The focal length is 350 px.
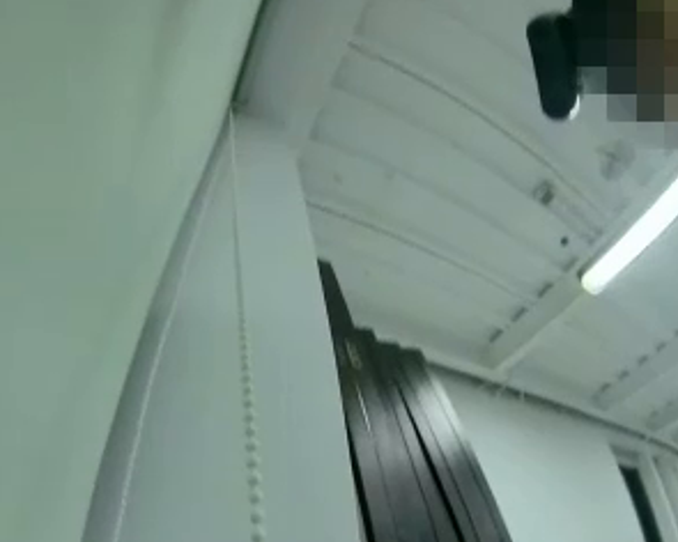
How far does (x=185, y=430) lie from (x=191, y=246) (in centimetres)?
29.8

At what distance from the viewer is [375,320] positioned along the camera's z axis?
87.85 inches

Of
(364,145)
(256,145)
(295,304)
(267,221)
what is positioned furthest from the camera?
(364,145)

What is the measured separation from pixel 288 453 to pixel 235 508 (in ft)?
0.254

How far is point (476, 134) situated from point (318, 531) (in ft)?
5.732

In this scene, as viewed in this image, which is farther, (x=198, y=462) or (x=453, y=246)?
(x=453, y=246)

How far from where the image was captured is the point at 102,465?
0.651 feet

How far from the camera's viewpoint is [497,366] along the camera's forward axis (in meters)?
2.429

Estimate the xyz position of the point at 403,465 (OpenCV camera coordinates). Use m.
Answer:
(0.129, 0.333, 0.559)

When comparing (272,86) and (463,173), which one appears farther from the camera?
(463,173)

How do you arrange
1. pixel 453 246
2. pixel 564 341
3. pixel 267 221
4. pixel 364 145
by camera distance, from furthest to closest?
pixel 564 341 > pixel 453 246 > pixel 364 145 > pixel 267 221

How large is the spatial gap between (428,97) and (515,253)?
3.339 ft

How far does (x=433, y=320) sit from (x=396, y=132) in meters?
1.205

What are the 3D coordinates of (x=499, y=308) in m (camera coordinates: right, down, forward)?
(1.062, 0.203, 2.314)

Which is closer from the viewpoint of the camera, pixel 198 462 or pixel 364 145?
pixel 198 462

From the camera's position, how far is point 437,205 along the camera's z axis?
1.821 meters

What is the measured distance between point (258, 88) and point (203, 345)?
1.128 meters

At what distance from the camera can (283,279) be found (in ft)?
1.691

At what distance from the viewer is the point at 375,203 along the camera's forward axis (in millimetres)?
1773

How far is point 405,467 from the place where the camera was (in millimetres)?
557

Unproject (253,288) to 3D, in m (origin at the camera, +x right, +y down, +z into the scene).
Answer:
(-0.113, 0.020, 0.466)

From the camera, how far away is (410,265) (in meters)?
2.015

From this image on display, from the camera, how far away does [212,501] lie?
218mm
